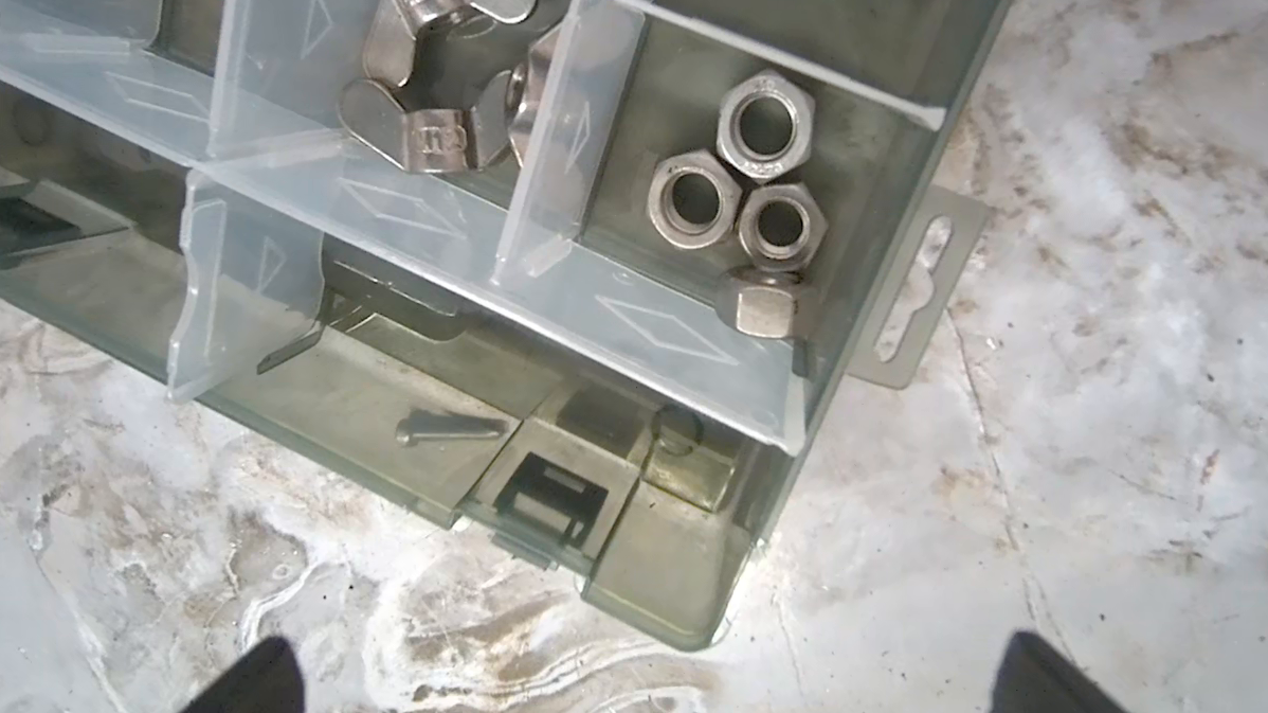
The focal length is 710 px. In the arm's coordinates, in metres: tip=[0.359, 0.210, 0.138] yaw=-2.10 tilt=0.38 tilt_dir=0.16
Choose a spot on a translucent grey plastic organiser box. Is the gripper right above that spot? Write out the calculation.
Translucent grey plastic organiser box: pixel (48, 10)
Spot straight below the gripper: (745, 376)
Offset right in the picture ≈ -0.180 m
Offset up in the picture ≈ 0.098 m
Picture right, in the arm's axes = (cos(yaw), sin(yaw)) = (cos(-2.10), sin(-2.10)) = (-0.505, -0.863)
Picture up, in the arm's axes = (-sin(yaw), cos(yaw)) = (0.863, -0.505)
Move = offset right × picture right + offset up × picture up = -0.180 × (-0.505, -0.863) + 0.098 × (0.863, -0.505) = (0.175, 0.106) m
New position = tip + move = (0.359, 0.210) + (0.175, 0.106) = (0.534, 0.316) m
Length of the move = √(0.175² + 0.106²) = 0.205 m
Lined up (within 0.02 m)? 0.205 ≥ 0.02, so no
